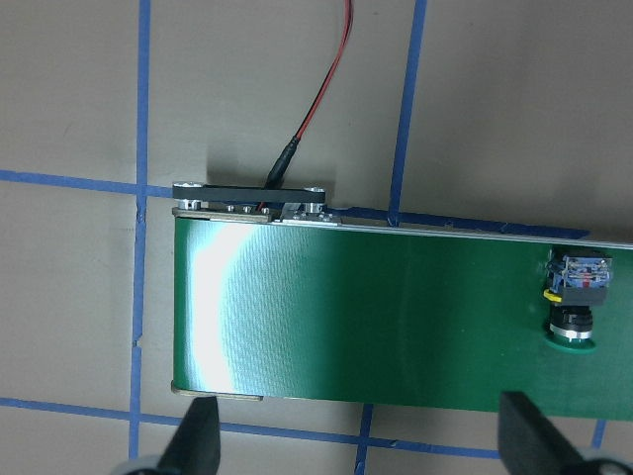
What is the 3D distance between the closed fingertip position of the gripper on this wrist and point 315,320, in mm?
222

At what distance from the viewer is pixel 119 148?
16.92 inches

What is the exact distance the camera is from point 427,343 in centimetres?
38.3

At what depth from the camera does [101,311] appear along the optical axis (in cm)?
46.1

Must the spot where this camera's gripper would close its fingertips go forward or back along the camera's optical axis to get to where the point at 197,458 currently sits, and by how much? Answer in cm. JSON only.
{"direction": "back", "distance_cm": 3.8}

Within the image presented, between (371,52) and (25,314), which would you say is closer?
(371,52)

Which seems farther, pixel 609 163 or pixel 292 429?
pixel 292 429

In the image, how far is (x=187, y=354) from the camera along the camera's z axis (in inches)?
15.33

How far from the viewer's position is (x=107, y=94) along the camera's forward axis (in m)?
0.420

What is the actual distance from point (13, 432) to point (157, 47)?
430 millimetres

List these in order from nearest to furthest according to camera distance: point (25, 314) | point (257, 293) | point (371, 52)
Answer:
point (257, 293), point (371, 52), point (25, 314)

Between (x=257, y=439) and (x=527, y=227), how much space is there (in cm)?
34.8

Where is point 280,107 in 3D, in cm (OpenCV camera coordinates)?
(-3.5, -12.1, 41.9)

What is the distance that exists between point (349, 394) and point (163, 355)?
200 mm

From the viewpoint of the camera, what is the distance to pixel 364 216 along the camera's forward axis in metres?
0.435

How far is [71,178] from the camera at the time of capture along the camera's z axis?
17.17 inches

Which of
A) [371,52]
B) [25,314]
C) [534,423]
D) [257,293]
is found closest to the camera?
[534,423]

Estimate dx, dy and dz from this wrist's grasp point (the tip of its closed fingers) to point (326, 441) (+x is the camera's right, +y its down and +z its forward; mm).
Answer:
(-4, 156, 323)

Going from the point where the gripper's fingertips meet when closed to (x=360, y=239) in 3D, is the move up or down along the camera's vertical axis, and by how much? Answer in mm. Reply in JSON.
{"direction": "up", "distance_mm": 57}

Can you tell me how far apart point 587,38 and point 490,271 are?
0.227 metres

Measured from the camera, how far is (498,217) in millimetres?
433

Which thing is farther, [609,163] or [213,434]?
[609,163]

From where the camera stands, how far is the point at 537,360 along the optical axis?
1.260ft

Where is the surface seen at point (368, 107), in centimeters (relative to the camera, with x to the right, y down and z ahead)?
(4.5, -12.0, 41.7)

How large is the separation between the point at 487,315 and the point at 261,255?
19.2 centimetres

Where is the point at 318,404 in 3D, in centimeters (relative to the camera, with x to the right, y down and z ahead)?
(0.0, 17.1, 47.5)

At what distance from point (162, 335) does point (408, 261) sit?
0.857ft
